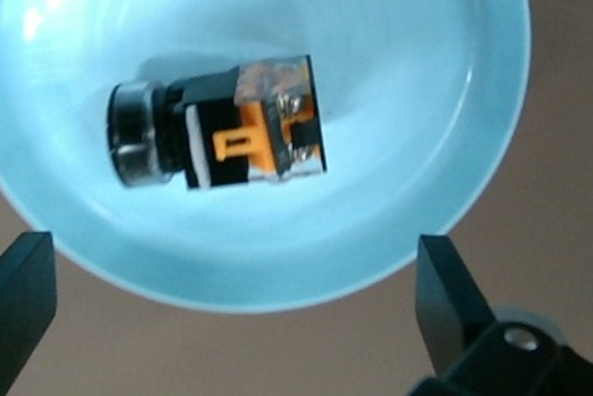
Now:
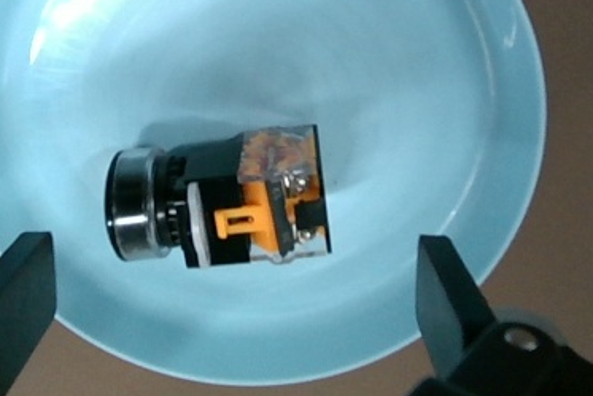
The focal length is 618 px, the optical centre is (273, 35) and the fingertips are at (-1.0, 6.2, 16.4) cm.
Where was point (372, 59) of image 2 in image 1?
out of view
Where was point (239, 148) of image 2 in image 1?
[235, 77]
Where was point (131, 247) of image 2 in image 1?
[133, 172]
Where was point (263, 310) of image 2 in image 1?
[262, 234]
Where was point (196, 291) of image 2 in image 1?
[197, 217]
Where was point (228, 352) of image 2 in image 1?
[229, 278]
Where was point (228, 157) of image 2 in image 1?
[225, 85]
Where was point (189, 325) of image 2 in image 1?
[193, 253]
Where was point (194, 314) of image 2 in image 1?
[197, 241]
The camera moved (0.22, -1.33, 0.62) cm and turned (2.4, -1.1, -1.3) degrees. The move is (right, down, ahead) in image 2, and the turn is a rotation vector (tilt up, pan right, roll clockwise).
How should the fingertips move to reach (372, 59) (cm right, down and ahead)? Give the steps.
In image 1: out of view, so can't triangulate
Depth by eye ≈ 19.8 cm
Right of the camera = (x - centre x) * depth / focal length = (372 - 273) * 19.8 / 618 = 3.2 cm
Down from the camera = (y - centre y) * depth / focal length = (59 - 35) * 19.8 / 618 = 0.8 cm
Offset = (right, down, depth) - fingertips = (3.2, 0.8, 19.8) - (-1.0, 6.2, 16.4) = (4.2, -5.4, 3.4) cm
Between the fingers? no
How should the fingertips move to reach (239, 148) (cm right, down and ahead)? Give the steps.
In image 1: (235, 77)
Lens distortion: small
With the camera's turn undone = (235, 77) rotated by (-2.4, 1.1, 1.3) degrees = (246, 102)
Shift in y = 102 - 148 = -46 px
Pixels from centre = 102 - 35 = 67 px
Depth = (focal length * move down - pixels from centre * move ahead) / shift = (618 * (-1.33) - 67 * 0.62) / (-46) = (-821.94 - 41.54) / (-46) = -863.48 / (-46) = 18.8 cm
Right of the camera = (x - centre x) * depth / focal length = (239 - 273) * 18.8 / 618 = -1.0 cm
Down from the camera = (y - centre y) * depth / focal length = (148 - 35) * 18.8 / 618 = 3.4 cm
Offset = (right, down, depth) - fingertips = (-1.0, 3.4, 18.8) - (-1.0, 6.2, 16.4) = (0.0, -2.8, 2.4) cm
Between the fingers? no
